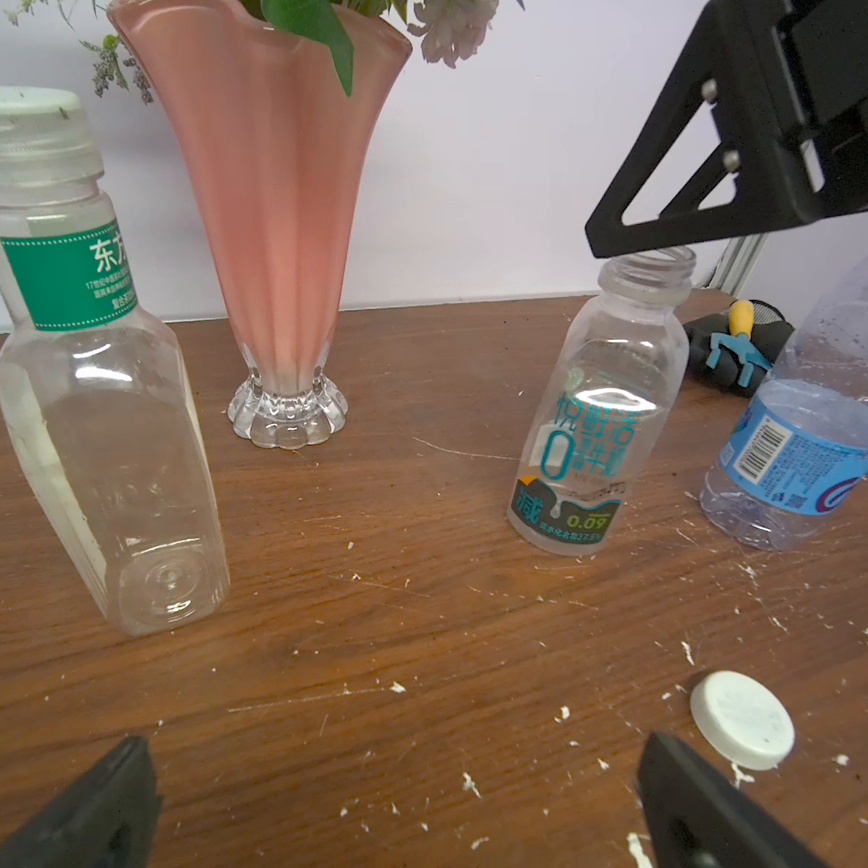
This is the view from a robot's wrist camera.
Q1. How far should the hand move laterally to line up with the white cap? Report lengths in millimeters. A rough figure will do.
A1. 166 mm to the right

Q2. Tell me the gap between the fingertips and the uncapped blue-labelled bottle. Report lengths in millimeters. A rough figure will do.
A2. 304 mm

Q3. What's the approach distance from the fingertips to the white cap? Report lengths in millimeters. A rough figure will do.
A3. 92 mm

